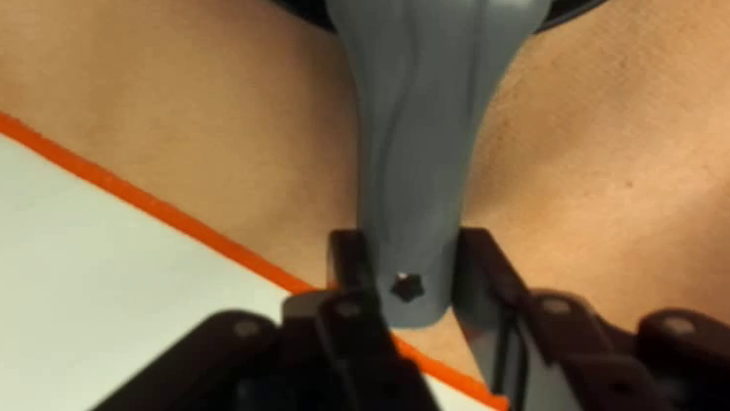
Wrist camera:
Operator: Give me the range from the camera to the spot at pixel 678,108.
Robot: Around 7.4 inches.
Operator: Work out how far the spot at pixel 706,296 is from the camera's viewpoint.
Robot: Around 8.4 inches.
Operator: quick q: the spot at pixel 90,102 under 10 inches from the cam? Yes or no?
Robot: Yes.
Operator: Looking at this photo, is the spot at pixel 559,189 or the spot at pixel 469,282 farther from where the picture was taken?
Robot: The spot at pixel 559,189.
Operator: How far is the spot at pixel 422,107 from me, looking through this camera?
Robot: Around 5.8 inches.
Operator: Is the spot at pixel 115,206 less than 3 inches out from the lens? Yes or no?
Robot: No.
Operator: How much distance lies between the spot at pixel 90,102 and the spot at pixel 678,108, point to point?
Robot: Around 5.8 inches.
Operator: What's the length of the vector from the spot at pixel 469,282 to the spot at pixel 422,107?
Robot: Around 1.6 inches.
